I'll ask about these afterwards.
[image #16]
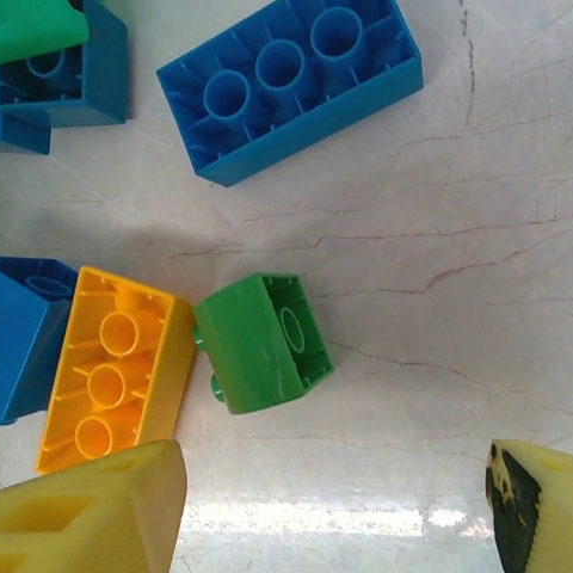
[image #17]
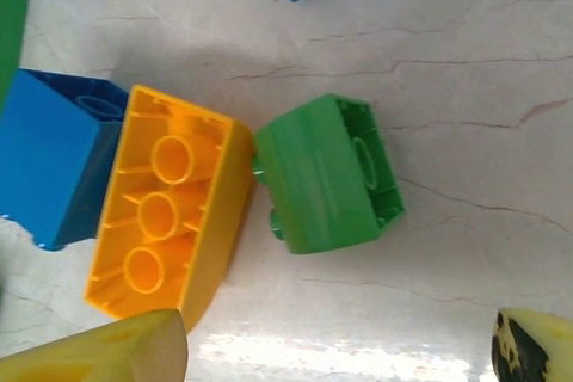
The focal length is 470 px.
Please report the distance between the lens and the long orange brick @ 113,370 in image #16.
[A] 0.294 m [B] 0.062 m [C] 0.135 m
C
